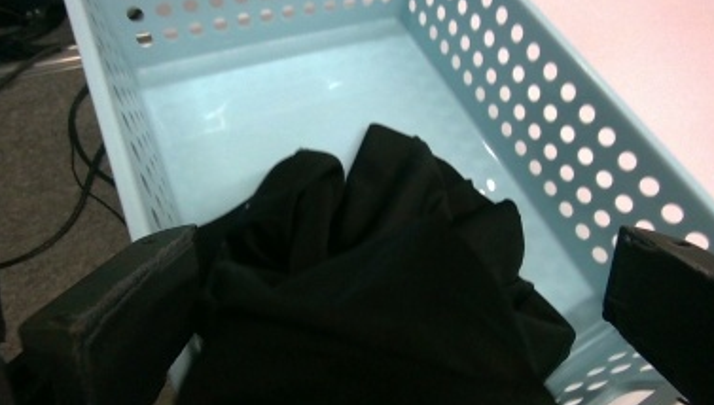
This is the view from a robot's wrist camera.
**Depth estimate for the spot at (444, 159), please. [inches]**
10.4

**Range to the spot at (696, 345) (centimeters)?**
6.8

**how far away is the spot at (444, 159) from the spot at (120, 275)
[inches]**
8.8

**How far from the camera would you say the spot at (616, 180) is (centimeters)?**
19.9

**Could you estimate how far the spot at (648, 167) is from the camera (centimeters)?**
18.3

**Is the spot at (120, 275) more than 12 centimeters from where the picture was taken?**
No

